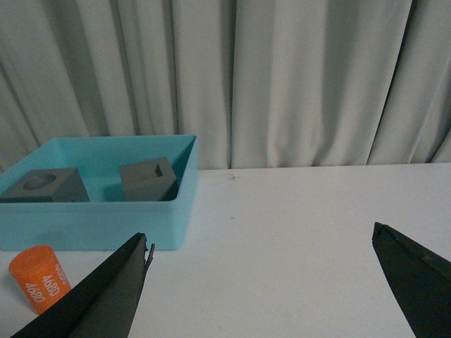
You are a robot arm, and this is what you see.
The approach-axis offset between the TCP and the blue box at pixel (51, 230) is 24.4 centimetres.
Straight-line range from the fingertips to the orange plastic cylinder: 33.1 centimetres.
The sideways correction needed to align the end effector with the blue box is 27.4 centimetres to the left.
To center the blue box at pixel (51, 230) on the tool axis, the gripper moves 27.4 centimetres to the left and 21.8 centimetres down.
